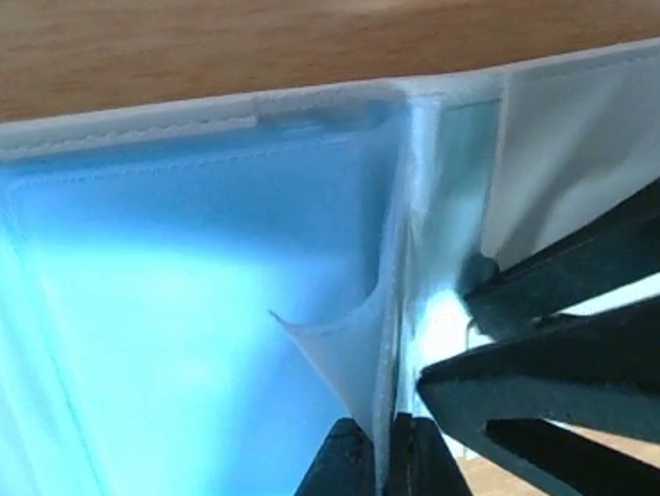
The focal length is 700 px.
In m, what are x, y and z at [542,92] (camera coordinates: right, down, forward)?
(0.040, -0.029, 0.128)

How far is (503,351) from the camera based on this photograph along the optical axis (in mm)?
112

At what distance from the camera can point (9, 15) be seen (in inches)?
4.15

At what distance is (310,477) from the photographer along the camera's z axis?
0.08 meters

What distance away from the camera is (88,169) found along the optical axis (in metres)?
0.11

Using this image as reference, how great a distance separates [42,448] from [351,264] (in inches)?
2.62

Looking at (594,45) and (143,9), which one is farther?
(594,45)

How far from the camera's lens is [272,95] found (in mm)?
120

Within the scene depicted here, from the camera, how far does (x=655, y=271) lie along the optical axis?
12.0 centimetres

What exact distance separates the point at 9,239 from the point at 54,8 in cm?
3.6

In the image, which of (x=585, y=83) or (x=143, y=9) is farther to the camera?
(x=585, y=83)

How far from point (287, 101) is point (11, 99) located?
0.04m

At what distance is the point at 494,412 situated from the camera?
0.385ft

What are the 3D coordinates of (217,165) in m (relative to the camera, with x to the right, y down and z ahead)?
(-0.018, -0.013, 0.115)

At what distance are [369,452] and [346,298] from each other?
0.157 feet

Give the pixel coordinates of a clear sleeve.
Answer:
[351,341]

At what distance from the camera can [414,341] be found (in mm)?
145

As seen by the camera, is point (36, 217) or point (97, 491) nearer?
point (36, 217)
